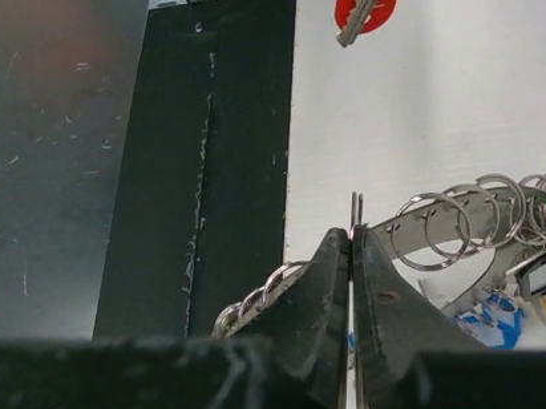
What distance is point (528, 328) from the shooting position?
31.2cm

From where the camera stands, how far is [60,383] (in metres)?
0.035

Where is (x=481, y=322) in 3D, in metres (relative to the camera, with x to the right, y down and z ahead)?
(0.118, 0.066, 0.314)

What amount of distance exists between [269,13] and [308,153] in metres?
0.128

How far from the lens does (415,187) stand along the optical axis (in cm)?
36.1

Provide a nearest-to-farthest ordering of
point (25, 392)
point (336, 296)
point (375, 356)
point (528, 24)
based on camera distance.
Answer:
point (25, 392)
point (375, 356)
point (336, 296)
point (528, 24)

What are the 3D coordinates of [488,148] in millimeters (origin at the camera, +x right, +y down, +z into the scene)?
(139, -36, 353)

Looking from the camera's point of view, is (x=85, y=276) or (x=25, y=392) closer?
(x=25, y=392)

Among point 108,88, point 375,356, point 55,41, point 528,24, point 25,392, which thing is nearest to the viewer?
point 25,392

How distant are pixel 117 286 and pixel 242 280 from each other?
9.0 centimetres

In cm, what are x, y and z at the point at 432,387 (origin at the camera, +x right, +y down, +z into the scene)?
(0.9, 1.0, 3.2)

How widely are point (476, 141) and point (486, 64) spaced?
0.058 metres

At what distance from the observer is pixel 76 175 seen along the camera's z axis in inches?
17.83

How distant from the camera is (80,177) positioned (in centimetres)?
45.2

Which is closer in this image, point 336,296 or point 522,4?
point 336,296

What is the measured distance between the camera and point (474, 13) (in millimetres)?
386

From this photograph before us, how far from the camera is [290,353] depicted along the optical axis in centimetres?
7.4

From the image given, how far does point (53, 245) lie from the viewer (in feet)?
1.441

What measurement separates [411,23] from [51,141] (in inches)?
11.44

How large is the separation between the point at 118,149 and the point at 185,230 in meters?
0.091

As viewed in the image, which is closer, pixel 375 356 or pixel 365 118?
pixel 375 356

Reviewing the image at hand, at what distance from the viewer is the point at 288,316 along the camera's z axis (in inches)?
3.56

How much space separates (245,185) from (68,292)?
14.2 centimetres
